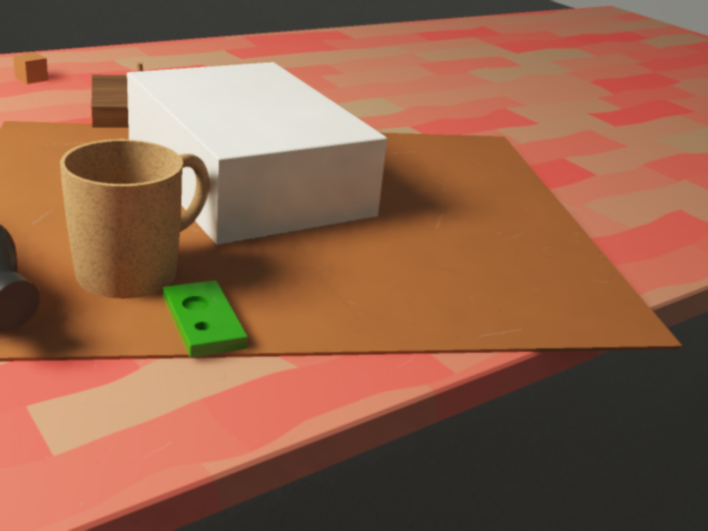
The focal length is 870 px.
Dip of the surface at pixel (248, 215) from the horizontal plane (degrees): 90
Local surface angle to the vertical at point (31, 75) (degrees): 1
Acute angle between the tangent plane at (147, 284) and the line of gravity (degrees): 6
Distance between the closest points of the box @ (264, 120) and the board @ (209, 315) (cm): 6.6
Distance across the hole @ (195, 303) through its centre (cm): 1.8
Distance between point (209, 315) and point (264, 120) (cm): 20.3
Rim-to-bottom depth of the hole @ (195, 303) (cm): 0.4
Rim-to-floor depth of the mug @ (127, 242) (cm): 7.9
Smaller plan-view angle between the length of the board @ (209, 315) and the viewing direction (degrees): 27
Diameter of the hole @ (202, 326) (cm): 1.0
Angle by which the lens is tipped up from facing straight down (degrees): 61
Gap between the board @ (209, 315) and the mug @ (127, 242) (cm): 0.8
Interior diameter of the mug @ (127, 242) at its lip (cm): 7.1
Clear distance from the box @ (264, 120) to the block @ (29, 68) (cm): 20.7
